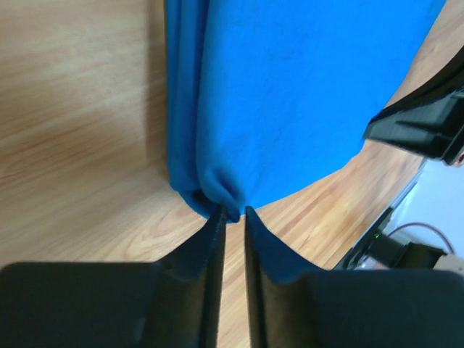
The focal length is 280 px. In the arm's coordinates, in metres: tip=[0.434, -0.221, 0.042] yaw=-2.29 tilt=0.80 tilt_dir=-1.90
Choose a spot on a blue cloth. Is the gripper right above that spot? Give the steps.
Blue cloth: pixel (279, 83)
Going straight down, the gripper lands at: (228, 210)
Offset right in the image: about 0.047 m
Offset up in the image: about 0.057 m
Image right, in the arm's axes = (cos(yaw), sin(yaw)) = (cos(-2.29), sin(-2.29)) = (-0.659, -0.752)
Image up, in the arm's axes = (-sin(yaw), cos(yaw)) = (0.752, -0.659)
Move = offset right * image right + offset up * image up = 0.047 * (-0.659, -0.752) + 0.057 * (0.752, -0.659) = (0.012, -0.073) m
Target = tip + move = (0.434, -0.221) + (0.012, -0.073) = (0.446, -0.294) m
Distance to move = sqrt(0.012^2 + (-0.073)^2) = 0.074 m
Lined up (within 0.02 m)? 0.074 >= 0.02, so no
